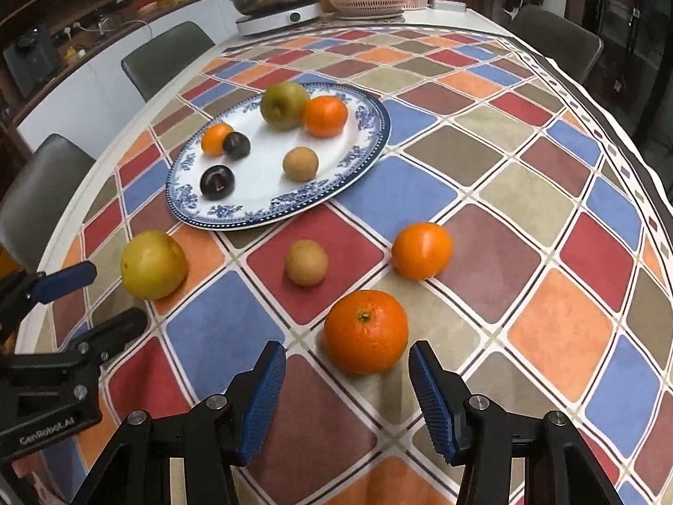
Grasp planning: width of the big orange located at (366,331), in mm? Return JSON.

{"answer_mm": 40}

Planning a pinch grasp: is the kiwi located at (307,262) narrower than the 40 millimeters finger gap? Return JSON.

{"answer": true}

Pick the farther one: the yellow pear located at (154,264) or the blue-patterned white plate located at (250,216). Return JSON.

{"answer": "blue-patterned white plate"}

